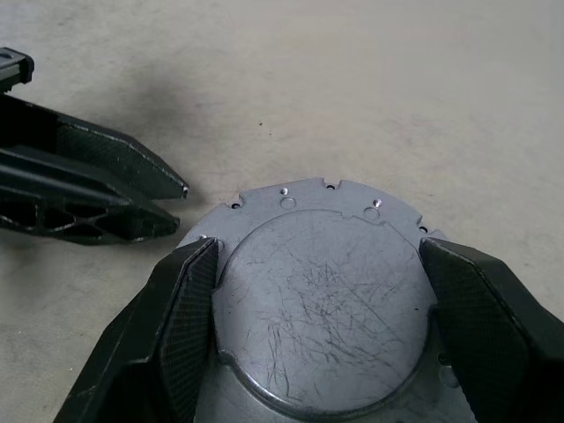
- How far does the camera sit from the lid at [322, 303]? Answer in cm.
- Approximately 8.9 centimetres.
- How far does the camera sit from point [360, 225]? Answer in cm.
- Approximately 10.4 centimetres.
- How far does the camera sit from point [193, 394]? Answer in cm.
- Approximately 7.6 centimetres.
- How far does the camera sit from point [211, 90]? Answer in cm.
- Approximately 18.3 centimetres.
